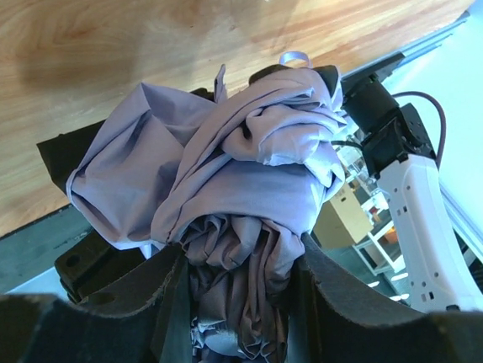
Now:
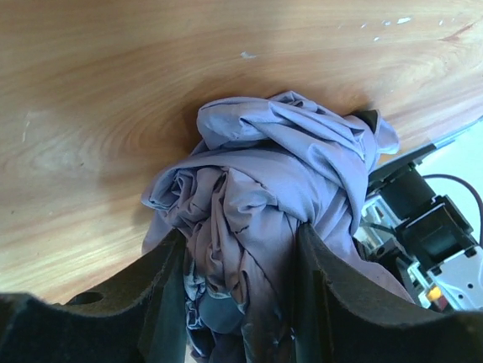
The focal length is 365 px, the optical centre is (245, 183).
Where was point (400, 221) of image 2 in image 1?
[365, 135]
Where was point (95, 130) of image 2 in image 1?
out of view
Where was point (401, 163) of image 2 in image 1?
[361, 76]
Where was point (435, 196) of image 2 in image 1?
[396, 107]
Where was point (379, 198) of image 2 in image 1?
[343, 115]
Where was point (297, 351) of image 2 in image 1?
on the gripper
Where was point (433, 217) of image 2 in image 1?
[392, 128]
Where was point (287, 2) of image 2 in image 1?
out of view
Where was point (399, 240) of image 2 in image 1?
[362, 154]
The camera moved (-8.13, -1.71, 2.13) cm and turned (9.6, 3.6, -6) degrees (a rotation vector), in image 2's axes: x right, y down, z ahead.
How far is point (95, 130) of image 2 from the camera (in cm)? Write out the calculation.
Same point in image 1: out of view, so can't triangulate
Estimated depth ≈ 10.1 cm
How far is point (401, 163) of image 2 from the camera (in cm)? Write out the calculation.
Same point in image 1: (361, 76)
Lens distortion: small
With the camera's turn undone = (361, 76) rotated by (-9.6, -3.6, 6) degrees = (340, 152)
Parallax in x = 340 - 401 = -61 px
Pixels from centre = 340 - 245 = 95 px
Depth = (focal length * move right - pixels from centre * move ahead) / parallax = (365 * (-8.13) - 95 * 2.13) / (-61) = (-2967.45 - 202.35) / (-61) = -3169.8 / (-61) = 52.0 cm
